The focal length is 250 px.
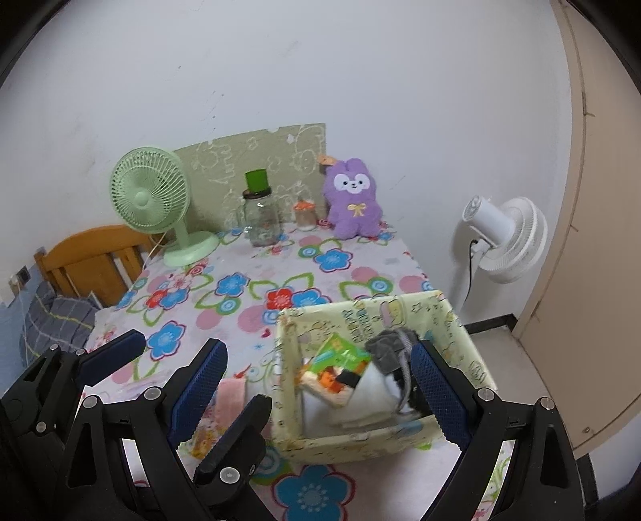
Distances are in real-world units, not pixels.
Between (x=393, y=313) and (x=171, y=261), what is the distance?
1.857ft

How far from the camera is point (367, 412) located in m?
0.224

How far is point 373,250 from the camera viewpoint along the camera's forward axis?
1.793ft

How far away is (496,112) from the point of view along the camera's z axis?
1.683ft

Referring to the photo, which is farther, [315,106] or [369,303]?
[315,106]

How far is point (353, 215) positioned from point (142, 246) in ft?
2.359

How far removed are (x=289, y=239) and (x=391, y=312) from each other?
401mm

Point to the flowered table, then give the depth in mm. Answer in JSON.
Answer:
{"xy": [255, 265], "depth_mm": 533}

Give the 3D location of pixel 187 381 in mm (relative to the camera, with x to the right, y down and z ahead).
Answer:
(-47, 39, 74)

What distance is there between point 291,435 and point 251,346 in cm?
20.4

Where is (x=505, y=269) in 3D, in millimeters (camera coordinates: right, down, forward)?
(523, -14, 546)

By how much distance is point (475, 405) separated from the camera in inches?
2.47

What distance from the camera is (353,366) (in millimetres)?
251

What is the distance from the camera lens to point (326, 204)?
2.295ft

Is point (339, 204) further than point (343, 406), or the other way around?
point (339, 204)

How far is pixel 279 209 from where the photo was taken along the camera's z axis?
0.698 metres

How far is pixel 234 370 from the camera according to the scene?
317 millimetres
